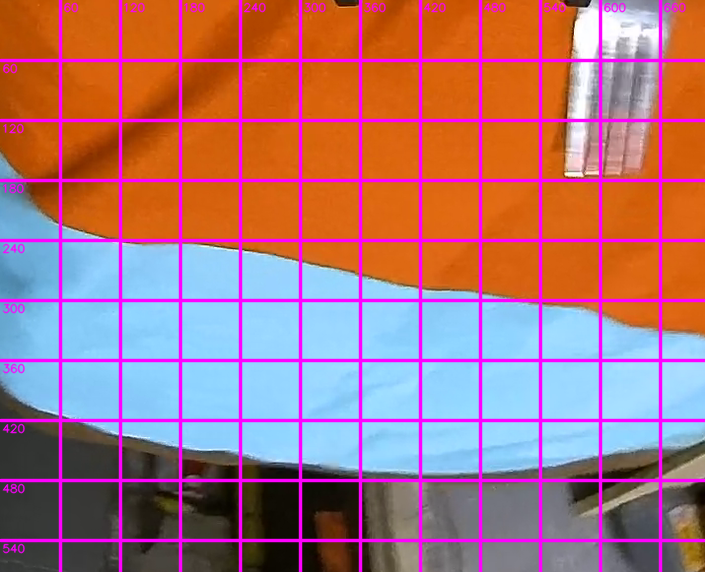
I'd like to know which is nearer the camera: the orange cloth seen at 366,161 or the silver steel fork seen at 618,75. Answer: Between the orange cloth seen at 366,161 and the silver steel fork seen at 618,75, the one that comes first in depth is the silver steel fork.
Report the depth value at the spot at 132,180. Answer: The depth of the spot at 132,180 is 16.3cm.
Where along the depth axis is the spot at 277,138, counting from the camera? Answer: Judging by eye, the spot at 277,138 is 15.7cm from the camera.
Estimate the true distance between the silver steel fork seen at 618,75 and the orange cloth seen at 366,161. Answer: The distance of the silver steel fork seen at 618,75 from the orange cloth seen at 366,161 is about 7.3cm.
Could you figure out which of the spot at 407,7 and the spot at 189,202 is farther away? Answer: From the camera's viewpoint, the farther of the spot at 407,7 and the spot at 189,202 is the spot at 189,202.
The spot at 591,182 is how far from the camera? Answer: From where the picture was taken, the spot at 591,182 is about 17.8cm away.
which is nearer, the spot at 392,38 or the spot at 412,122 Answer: From the camera's viewpoint, the closer of the spot at 392,38 and the spot at 412,122 is the spot at 392,38.
